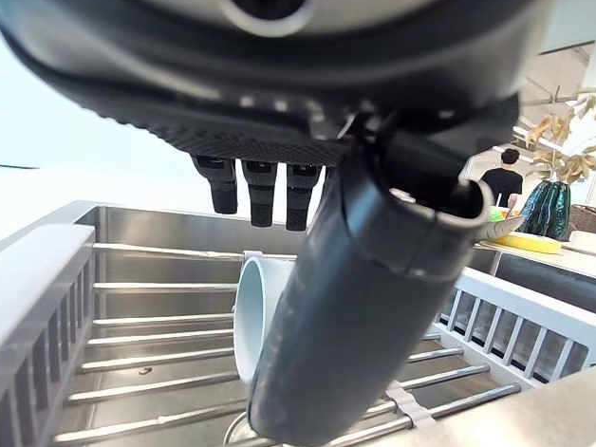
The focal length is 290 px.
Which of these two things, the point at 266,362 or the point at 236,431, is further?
the point at 236,431

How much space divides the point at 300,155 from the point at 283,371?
0.059 meters

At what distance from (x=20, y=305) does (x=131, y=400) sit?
0.097 meters

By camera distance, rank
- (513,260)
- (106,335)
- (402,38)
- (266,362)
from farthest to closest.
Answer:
(513,260) > (106,335) > (266,362) > (402,38)

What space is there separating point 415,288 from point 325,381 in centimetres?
3.6

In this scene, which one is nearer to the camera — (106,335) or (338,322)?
(338,322)

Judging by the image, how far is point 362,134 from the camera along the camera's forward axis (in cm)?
6.0

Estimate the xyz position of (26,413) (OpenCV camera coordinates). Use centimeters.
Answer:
(-10.7, 7.5, 11.3)

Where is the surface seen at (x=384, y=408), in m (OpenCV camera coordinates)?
(0.050, 0.106, 0.160)

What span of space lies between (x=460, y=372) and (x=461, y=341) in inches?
2.18

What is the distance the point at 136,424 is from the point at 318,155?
0.569 ft

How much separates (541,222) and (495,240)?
11.22 inches

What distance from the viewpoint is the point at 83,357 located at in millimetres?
195

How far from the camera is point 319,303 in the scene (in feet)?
0.212

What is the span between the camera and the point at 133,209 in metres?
0.330

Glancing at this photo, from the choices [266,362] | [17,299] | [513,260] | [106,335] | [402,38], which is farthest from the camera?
[513,260]

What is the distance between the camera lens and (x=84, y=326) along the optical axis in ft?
0.617

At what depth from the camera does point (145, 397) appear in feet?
0.601

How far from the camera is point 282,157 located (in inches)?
3.21

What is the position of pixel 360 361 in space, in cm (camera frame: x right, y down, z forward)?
(1.5, 3.3, 6.7)

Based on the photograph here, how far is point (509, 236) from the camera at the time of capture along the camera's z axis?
69.6 centimetres

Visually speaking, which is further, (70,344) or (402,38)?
(70,344)

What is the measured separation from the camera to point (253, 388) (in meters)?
0.097
